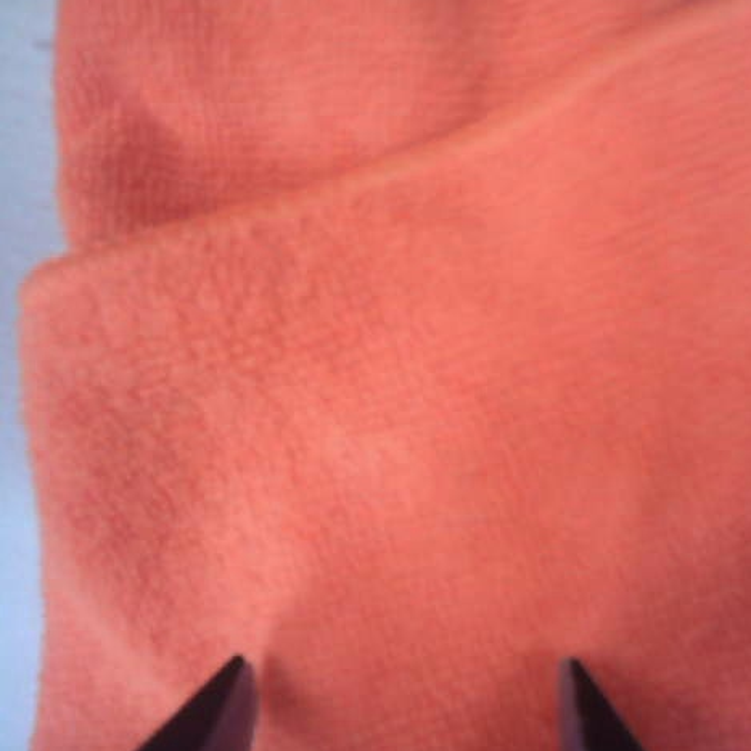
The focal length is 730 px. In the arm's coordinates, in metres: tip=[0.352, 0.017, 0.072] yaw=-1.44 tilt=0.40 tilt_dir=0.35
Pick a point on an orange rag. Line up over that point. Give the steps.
Orange rag: pixel (484, 333)
Where the gripper would land: (418, 626)
Offset right in the picture ≈ 0.008 m
Offset up in the picture ≈ 0.042 m
Picture right, in the arm's axes = (cos(yaw), sin(yaw)) = (cos(-1.44), sin(-1.44)) = (0.130, -0.991)
Picture up, in the arm's axes = (-sin(yaw), cos(yaw)) = (0.991, 0.130)
Move = offset right × picture right + offset up × picture up = 0.008 × (0.130, -0.991) + 0.042 × (0.991, 0.130) = (0.043, -0.002) m
Target = tip + move = (0.352, 0.017) + (0.043, -0.002) = (0.395, 0.015) m
Length of the move = √(0.043² + (-0.002)²) = 0.043 m
Already lined up (within 0.02 m)? 0.043 ≥ 0.02, so no
